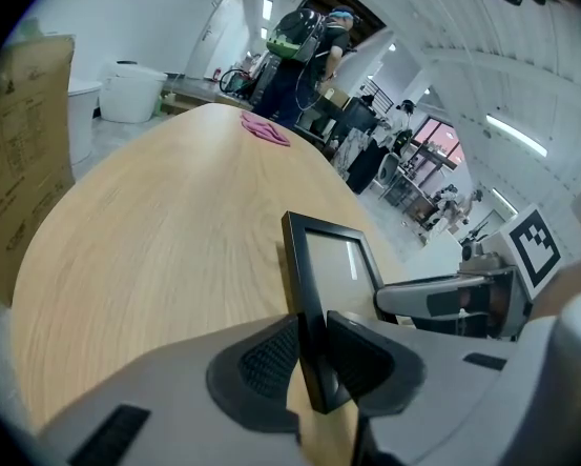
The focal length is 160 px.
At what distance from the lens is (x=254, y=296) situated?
0.375ft

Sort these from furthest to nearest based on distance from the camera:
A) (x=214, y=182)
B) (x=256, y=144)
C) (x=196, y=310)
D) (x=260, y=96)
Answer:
(x=260, y=96) → (x=256, y=144) → (x=214, y=182) → (x=196, y=310)

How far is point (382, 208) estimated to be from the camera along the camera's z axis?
256.1 centimetres

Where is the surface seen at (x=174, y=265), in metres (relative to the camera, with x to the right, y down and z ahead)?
(-0.082, 0.022, 0.101)

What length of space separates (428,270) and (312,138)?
208.2 centimetres

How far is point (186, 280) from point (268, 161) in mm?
271

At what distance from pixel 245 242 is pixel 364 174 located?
2.45 meters

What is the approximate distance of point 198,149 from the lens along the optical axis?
0.713 ft

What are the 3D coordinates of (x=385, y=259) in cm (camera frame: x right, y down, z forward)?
(17.1, 4.8, 25.7)

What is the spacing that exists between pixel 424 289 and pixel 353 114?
319.2 centimetres

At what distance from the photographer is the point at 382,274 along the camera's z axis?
0.711 ft

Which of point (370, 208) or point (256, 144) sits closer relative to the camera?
point (256, 144)

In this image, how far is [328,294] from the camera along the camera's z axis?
0.13m

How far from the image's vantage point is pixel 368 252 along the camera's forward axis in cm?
14.9

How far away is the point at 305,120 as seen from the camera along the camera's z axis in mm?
2274

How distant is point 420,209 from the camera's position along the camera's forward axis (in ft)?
11.95

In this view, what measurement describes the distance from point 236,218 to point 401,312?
0.599 feet

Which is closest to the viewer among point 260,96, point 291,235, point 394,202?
point 291,235

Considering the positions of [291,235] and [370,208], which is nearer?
[291,235]

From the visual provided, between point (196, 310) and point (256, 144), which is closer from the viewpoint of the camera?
point (196, 310)

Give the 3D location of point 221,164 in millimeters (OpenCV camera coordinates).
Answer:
(-102, -99, 217)

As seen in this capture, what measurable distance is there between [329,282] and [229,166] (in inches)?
8.29

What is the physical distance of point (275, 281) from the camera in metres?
0.13
